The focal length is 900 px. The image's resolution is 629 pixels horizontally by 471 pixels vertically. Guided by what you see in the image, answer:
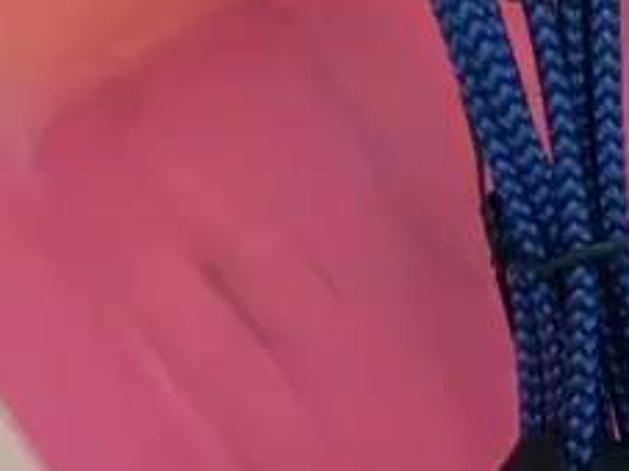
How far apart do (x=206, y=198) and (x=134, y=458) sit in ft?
0.208

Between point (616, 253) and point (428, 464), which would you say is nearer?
point (616, 253)

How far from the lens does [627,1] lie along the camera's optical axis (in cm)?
22.2

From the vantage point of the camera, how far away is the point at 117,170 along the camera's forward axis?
0.234 meters

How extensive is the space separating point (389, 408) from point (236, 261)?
1.99 inches

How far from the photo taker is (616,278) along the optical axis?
102 millimetres

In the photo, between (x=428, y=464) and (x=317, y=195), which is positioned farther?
(x=317, y=195)

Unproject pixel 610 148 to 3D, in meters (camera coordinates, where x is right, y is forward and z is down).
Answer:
(0.034, 0.102, -0.010)

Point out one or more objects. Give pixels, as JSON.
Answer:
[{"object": "bundled blue cable", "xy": [552, 148]}]

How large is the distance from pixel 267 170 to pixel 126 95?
4.0 cm

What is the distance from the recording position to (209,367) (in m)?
0.218

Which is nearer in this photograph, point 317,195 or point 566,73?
point 566,73

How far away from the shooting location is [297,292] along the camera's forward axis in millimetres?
219

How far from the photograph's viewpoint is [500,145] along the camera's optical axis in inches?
4.05

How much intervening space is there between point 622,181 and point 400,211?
118 mm

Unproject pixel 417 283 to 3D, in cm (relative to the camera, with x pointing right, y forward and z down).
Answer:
(2.4, 21.4, 1.1)

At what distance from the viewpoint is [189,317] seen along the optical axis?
22.2cm

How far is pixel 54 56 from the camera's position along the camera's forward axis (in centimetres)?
22.5
